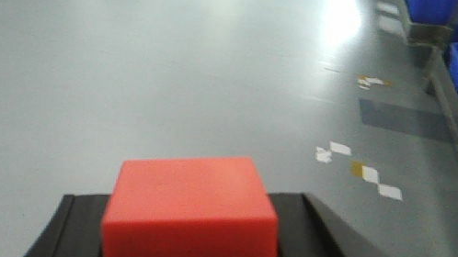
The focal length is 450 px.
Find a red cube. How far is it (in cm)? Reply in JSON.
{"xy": [190, 224], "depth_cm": 8.9}
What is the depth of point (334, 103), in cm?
184.4
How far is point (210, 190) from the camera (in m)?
0.100
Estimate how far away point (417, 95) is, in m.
1.927
